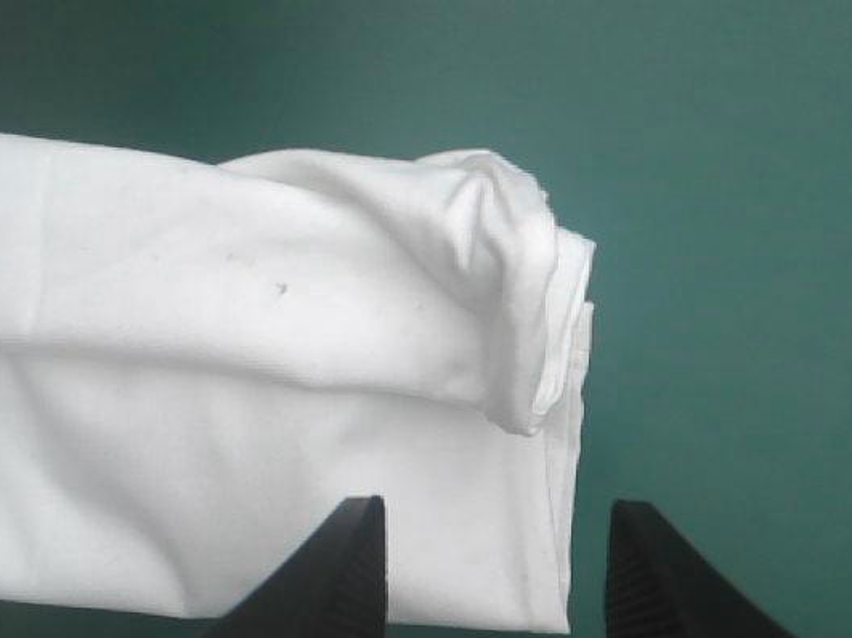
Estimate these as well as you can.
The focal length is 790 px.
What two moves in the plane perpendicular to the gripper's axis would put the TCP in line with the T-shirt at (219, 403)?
0.078 m left, 0.022 m down
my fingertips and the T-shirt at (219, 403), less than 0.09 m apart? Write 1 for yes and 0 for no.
0
